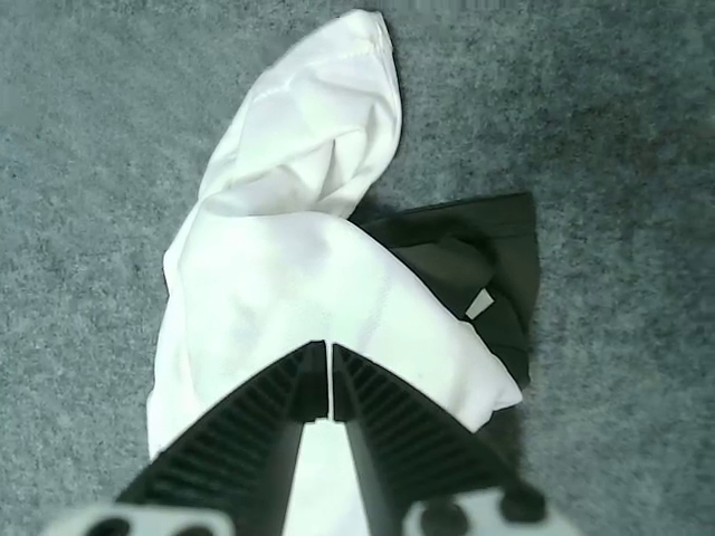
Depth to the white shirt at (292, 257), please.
8.4 inches
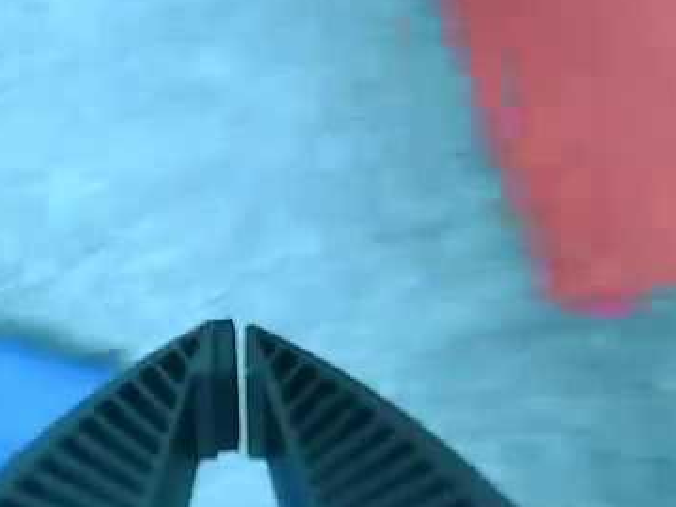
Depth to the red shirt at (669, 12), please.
9.6 inches
